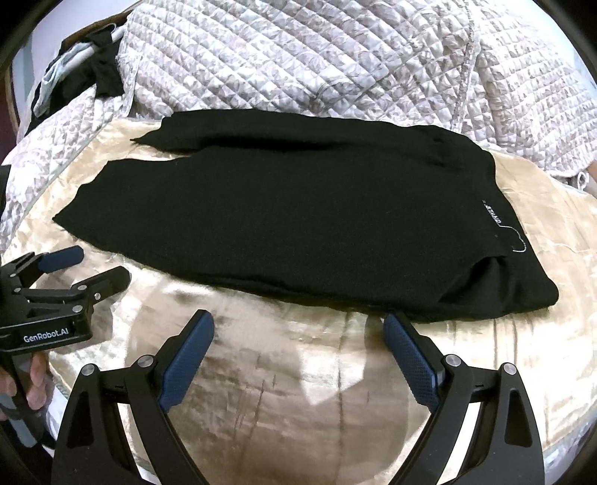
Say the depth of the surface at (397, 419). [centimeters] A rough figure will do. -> It's 8 centimeters away.
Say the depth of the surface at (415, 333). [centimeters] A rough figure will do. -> It's 8 centimeters away.
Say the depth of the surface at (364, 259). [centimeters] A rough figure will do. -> It's 13 centimeters away.
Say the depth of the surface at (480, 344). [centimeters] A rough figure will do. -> It's 10 centimeters away.
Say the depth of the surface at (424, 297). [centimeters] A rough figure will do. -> It's 11 centimeters away.
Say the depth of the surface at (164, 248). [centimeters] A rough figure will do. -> It's 15 centimeters away.
